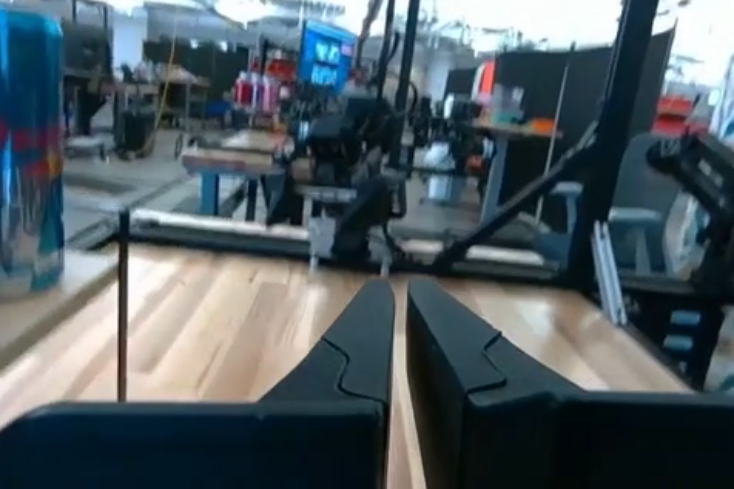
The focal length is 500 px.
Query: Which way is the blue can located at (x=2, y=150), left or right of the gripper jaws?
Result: left
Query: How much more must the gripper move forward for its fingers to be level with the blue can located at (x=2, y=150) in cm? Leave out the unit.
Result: 12.5
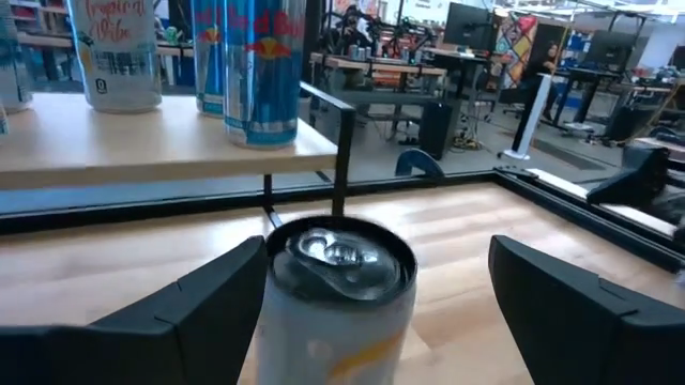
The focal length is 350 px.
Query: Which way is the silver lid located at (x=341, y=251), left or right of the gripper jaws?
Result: left
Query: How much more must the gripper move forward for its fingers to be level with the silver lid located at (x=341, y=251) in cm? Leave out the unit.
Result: 2.5
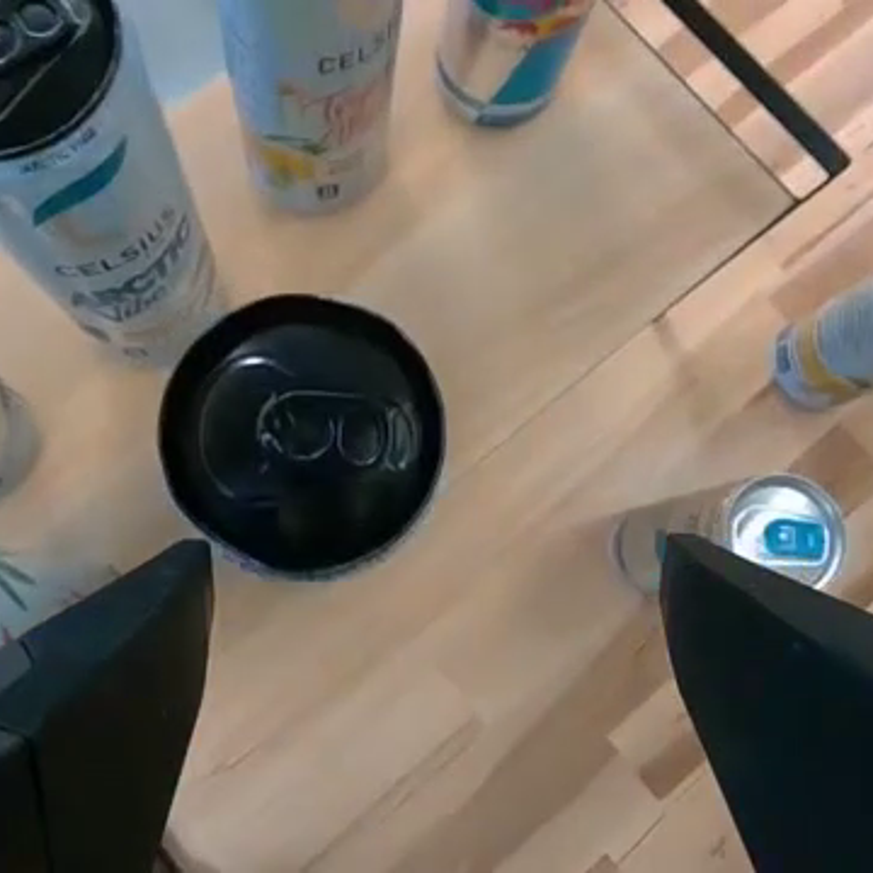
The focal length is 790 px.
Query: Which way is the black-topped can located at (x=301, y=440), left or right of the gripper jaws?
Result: left
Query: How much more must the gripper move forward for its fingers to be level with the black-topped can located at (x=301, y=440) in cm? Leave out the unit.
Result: 4.0
